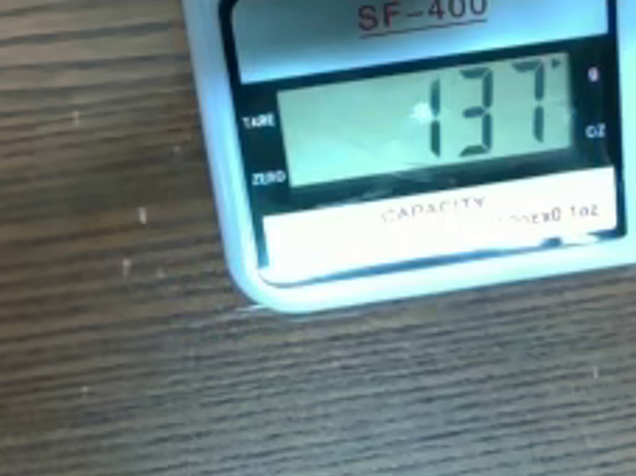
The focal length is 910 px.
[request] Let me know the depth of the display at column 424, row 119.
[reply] 16.2 cm
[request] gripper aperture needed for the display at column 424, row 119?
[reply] 1.8 cm
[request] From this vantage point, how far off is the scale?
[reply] 16.3 cm
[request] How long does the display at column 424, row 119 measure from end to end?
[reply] 5.2 cm
